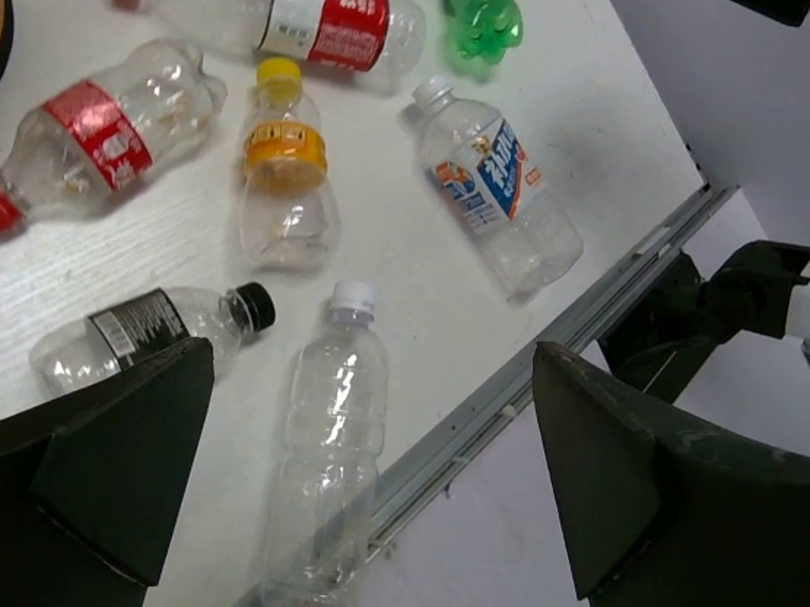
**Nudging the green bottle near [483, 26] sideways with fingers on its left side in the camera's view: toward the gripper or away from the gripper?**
away from the gripper

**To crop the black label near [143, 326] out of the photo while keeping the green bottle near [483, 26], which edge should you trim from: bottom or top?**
bottom

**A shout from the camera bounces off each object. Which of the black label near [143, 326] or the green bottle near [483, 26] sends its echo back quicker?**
the black label

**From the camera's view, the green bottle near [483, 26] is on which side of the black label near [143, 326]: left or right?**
right

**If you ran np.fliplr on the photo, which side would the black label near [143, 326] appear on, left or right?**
right

